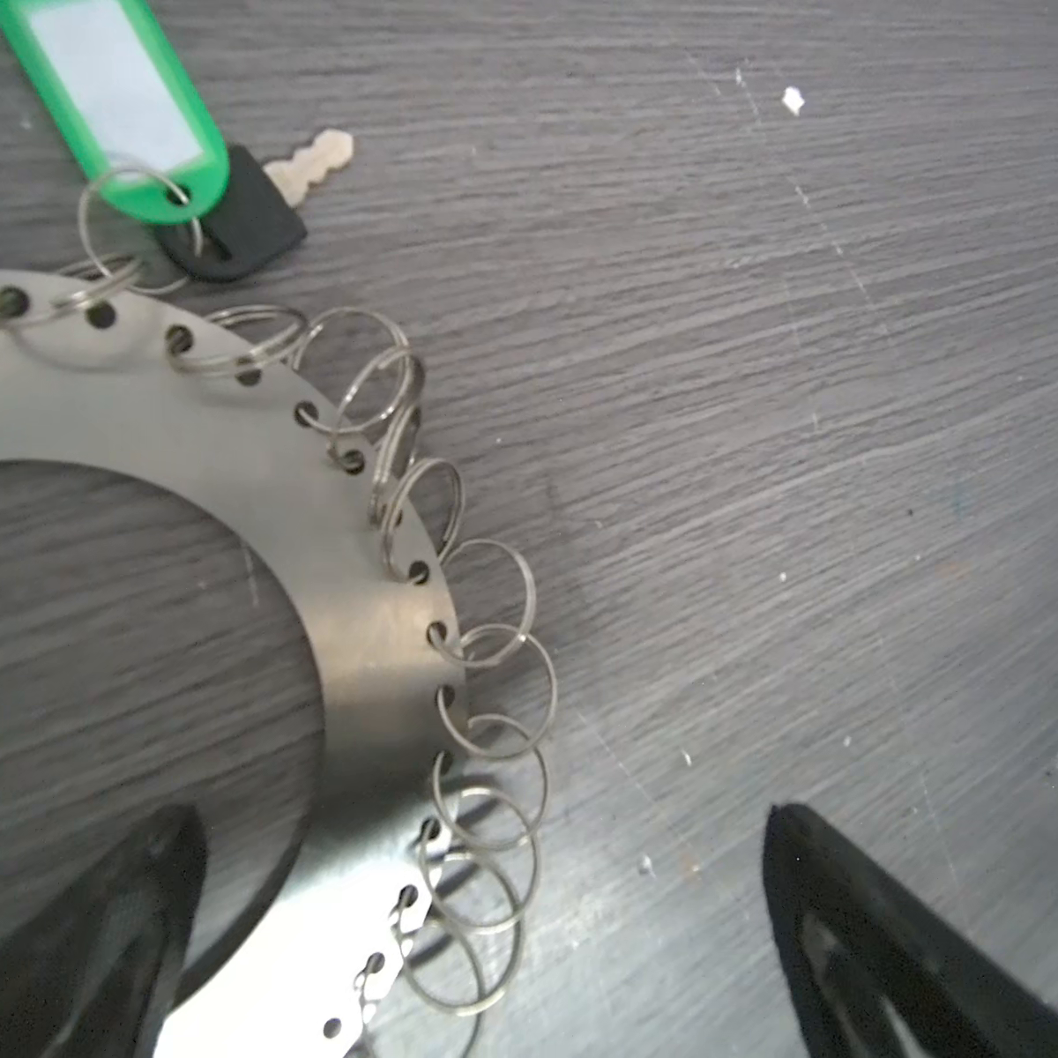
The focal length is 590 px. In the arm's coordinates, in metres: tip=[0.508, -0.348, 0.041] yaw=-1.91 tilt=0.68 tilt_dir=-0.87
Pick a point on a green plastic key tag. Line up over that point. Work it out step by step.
Green plastic key tag: pixel (93, 49)
Spot straight below the gripper: (428, 800)
Gap right in the picture ≈ -0.061 m
Gap up in the picture ≈ 0.118 m
Picture right, in the arm's axes = (cos(yaw), sin(yaw)) = (cos(-1.91), sin(-1.91)) = (-0.333, -0.943)
Picture up, in the arm's axes = (-sin(yaw), cos(yaw)) = (0.943, -0.333)
Move = gap right × picture right + gap up × picture up = -0.061 × (-0.333, -0.943) + 0.118 × (0.943, -0.333) = (0.132, 0.018) m
Target = tip + move = (0.508, -0.348) + (0.132, 0.018) = (0.640, -0.330) m
Length of the move = √(0.132² + 0.018²) = 0.133 m
Lined up already (within 0.02 m)? 0.133 ≥ 0.02, so no
